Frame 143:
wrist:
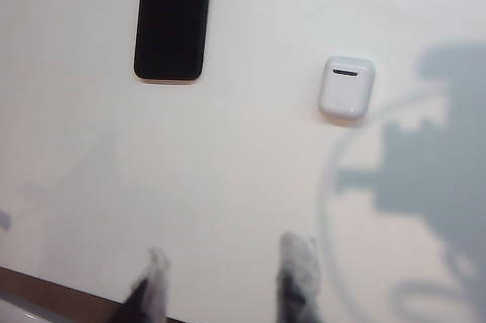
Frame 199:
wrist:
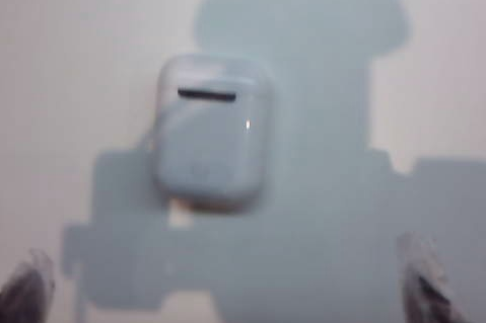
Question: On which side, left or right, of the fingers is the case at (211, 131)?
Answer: It's left for the case at (211, 131).

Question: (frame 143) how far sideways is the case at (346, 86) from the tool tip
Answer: 7.4 centimeters right, more or less.

